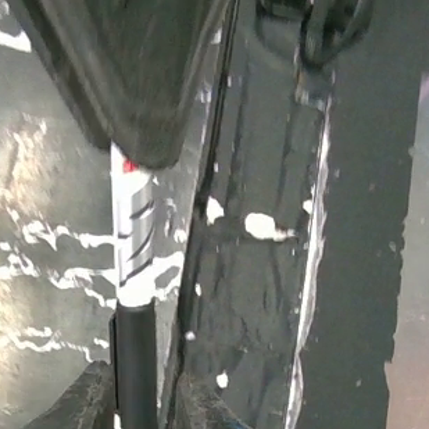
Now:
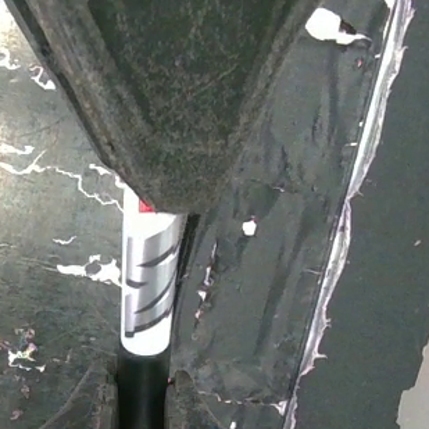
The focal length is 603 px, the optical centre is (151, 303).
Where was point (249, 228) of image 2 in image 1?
[222, 381]
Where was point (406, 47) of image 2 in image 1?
[325, 239]
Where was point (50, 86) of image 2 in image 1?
[63, 286]
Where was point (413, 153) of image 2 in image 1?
[343, 315]
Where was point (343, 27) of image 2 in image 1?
[277, 227]
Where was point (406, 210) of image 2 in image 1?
[344, 358]
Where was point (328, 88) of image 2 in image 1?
[272, 272]
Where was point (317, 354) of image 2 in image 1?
out of view
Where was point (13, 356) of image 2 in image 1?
out of view
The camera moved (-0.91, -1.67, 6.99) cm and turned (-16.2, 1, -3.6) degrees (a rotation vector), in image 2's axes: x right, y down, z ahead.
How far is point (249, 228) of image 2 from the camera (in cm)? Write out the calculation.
In image 1: (222, 381)
Lens distortion: small
Corrected for the turn = (222, 381) rotated by (16.2, -1, 3.6) degrees = (212, 213)
Disparity in x = 212 - 249 = -37 px
Pixels from centre = 212 - 151 = 61 px
Depth = (focal length * move right - pixels from centre * move ahead) / disparity = (603 * (-0.91) - 61 * 6.99) / (-37) = (-548.73 - 426.39) / (-37) = -975.12 / (-37) = 26.4 cm
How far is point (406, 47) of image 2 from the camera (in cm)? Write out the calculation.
In image 1: (325, 239)
Lens distortion: small
Corrected for the turn = (325, 239) rotated by (16.2, -1, 3.6) degrees = (335, 69)
Disparity in x = 335 - 406 = -71 px
Pixels from centre = 335 - 151 = 184 px
Depth = (focal length * move right - pixels from centre * move ahead) / disparity = (603 * (-0.91) - 184 * 6.99) / (-71) = (-548.73 - 1286.16) / (-71) = -1834.89 / (-71) = 25.8 cm
